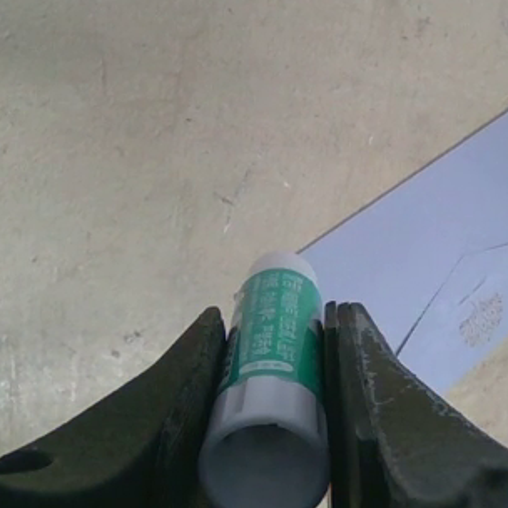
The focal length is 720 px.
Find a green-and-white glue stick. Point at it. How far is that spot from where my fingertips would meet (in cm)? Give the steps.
Where the fingertips would meet: pixel (288, 315), depth ~ 14.8 cm
Green-and-white glue stick: pixel (281, 360), depth ~ 11.6 cm
Ahead = object depth - fingertip depth = 11.6 - 14.8 = -3.2 cm
Right of the fingertips ~ 0.1 cm
Down from the fingertips ~ 0.2 cm
Distance = sqrt(ahead**2 + right**2 + down**2) = sqrt((-3.2)**2 + 0.1**2 + 0.2**2) = 3.2 cm
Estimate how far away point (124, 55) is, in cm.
24.8
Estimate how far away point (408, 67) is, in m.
0.320
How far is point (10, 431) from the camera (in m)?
0.247
